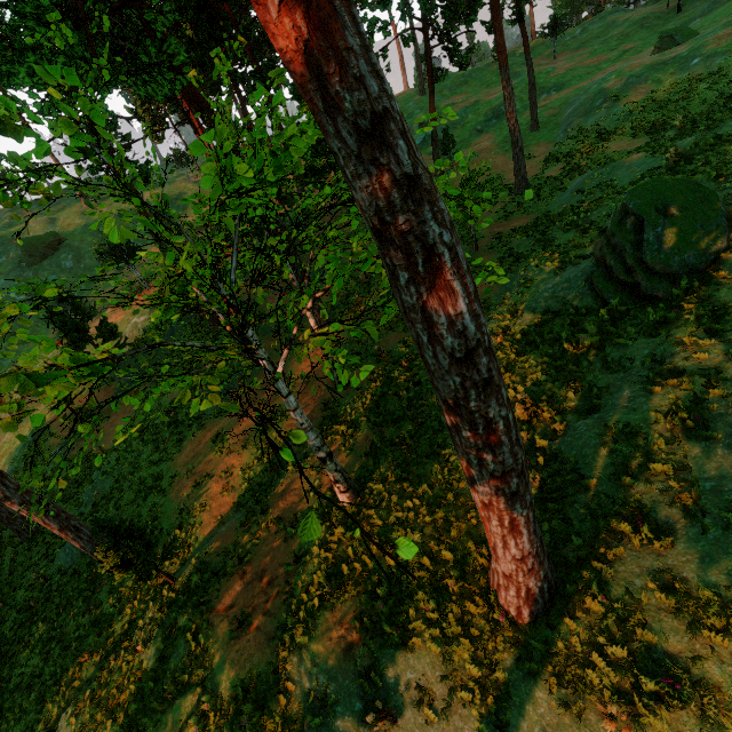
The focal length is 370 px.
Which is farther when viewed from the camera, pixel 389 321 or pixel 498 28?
pixel 498 28

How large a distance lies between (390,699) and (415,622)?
1.54m

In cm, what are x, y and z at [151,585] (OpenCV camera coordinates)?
(-827, 844, 1411)

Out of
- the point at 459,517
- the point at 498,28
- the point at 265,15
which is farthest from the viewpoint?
the point at 498,28

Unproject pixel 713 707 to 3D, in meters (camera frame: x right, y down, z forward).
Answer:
(4.76, 4.69, 5.02)

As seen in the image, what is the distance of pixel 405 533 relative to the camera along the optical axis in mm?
9766

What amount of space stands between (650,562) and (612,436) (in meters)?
2.59

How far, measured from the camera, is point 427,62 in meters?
24.6

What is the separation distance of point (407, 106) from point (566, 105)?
2577 cm

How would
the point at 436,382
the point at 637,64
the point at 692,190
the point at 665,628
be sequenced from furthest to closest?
the point at 637,64
the point at 692,190
the point at 665,628
the point at 436,382

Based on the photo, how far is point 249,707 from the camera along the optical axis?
27.2ft

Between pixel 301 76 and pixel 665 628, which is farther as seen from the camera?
pixel 665 628

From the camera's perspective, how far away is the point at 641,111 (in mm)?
25531

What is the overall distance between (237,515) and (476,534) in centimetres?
917

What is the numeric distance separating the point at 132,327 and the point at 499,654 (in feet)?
127

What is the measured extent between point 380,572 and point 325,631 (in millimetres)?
1815

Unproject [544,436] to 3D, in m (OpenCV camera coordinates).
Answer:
(4.73, 1.86, 9.67)

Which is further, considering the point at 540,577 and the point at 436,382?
the point at 540,577

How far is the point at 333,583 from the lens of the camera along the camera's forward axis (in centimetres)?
946

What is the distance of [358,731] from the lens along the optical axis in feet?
24.8

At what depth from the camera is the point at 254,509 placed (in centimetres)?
1338

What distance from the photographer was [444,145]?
119 feet

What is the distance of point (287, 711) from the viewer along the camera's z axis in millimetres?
8258
